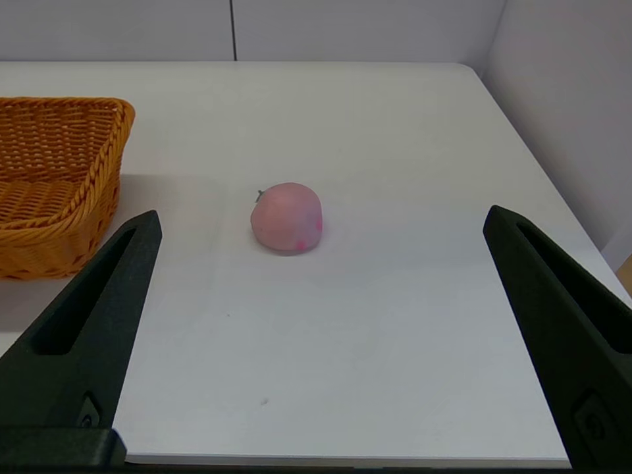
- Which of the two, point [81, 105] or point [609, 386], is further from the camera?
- Point [81, 105]
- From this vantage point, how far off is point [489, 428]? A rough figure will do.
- 0.27 metres
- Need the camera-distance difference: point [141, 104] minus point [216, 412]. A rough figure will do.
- 0.29 metres
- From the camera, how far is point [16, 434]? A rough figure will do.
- 0.06 metres
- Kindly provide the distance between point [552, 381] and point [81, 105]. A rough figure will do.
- 0.43 metres
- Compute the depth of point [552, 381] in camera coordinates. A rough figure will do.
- 0.09 metres
